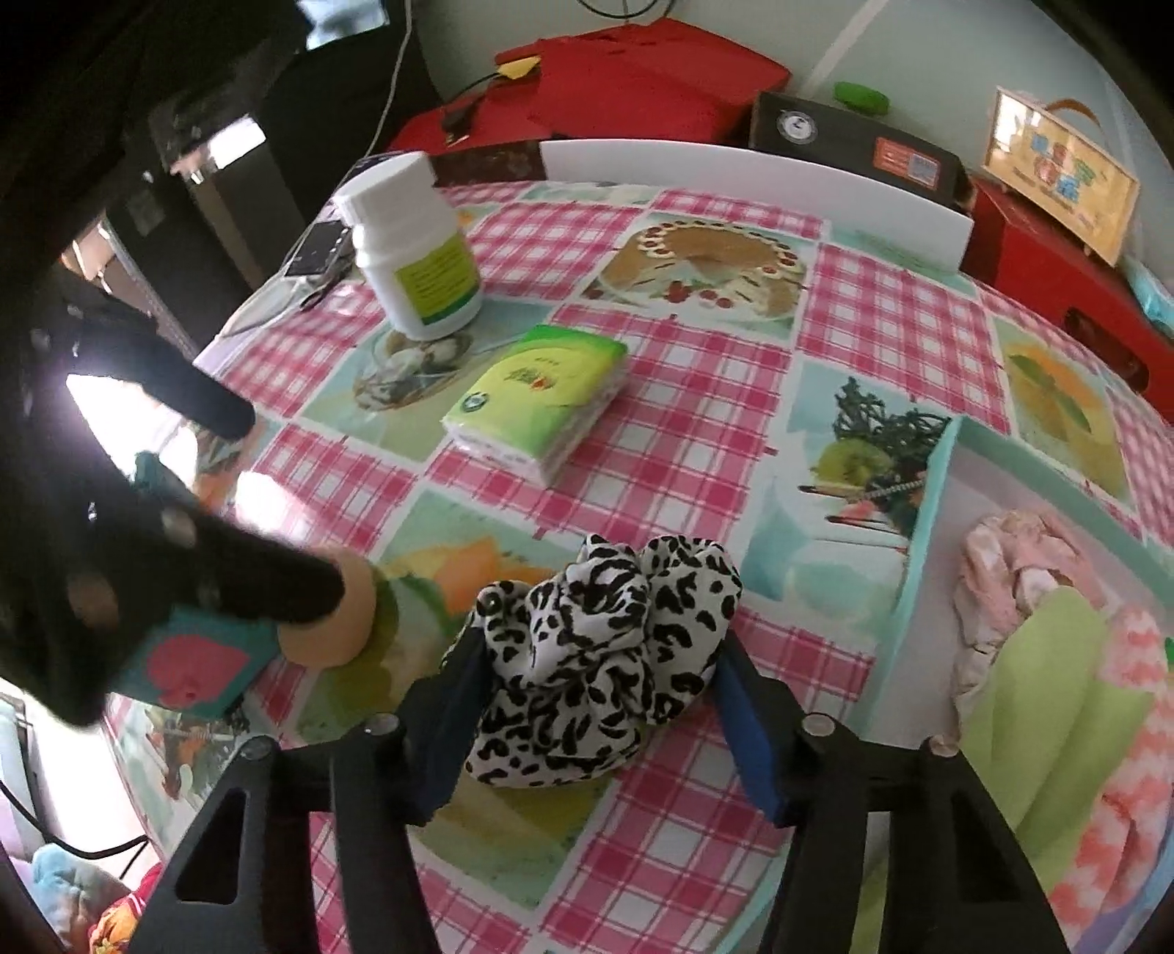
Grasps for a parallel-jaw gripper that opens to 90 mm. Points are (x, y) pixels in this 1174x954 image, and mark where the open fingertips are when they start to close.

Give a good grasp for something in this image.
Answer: [[437, 432], [626, 432]]

